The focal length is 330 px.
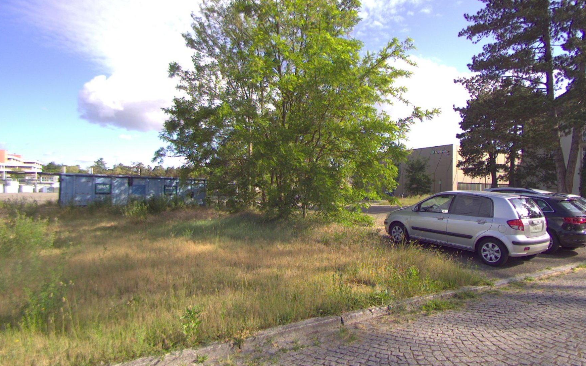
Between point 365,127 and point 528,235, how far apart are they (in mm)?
4347

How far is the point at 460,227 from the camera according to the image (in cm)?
730

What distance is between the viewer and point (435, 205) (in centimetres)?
893

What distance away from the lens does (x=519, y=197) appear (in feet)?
24.5

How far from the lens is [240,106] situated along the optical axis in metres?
11.1

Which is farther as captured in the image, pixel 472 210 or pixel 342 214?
pixel 342 214

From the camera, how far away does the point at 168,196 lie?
1491 centimetres

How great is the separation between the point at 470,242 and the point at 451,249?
2.45 feet

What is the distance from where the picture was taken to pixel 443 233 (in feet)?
25.2

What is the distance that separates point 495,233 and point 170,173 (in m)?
14.9

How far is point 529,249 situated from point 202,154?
1177cm

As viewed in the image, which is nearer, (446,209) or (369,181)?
(446,209)

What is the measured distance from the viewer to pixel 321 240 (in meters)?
8.55

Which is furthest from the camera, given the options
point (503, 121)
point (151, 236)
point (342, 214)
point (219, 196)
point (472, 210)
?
point (503, 121)

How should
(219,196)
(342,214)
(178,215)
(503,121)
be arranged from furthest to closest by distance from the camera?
1. (503,121)
2. (219,196)
3. (178,215)
4. (342,214)

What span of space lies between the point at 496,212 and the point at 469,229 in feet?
2.15

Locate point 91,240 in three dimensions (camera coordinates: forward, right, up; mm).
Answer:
(7879, -4754, -1308)

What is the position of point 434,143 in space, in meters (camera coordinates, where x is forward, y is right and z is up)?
(64.47, 27.84, 7.48)

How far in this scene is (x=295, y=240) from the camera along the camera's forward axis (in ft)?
27.1

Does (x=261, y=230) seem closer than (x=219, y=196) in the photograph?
Yes

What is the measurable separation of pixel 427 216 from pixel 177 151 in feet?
31.1

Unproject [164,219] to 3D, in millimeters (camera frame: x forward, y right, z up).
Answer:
(10760, -4134, -1126)

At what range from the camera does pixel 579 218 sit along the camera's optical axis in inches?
307
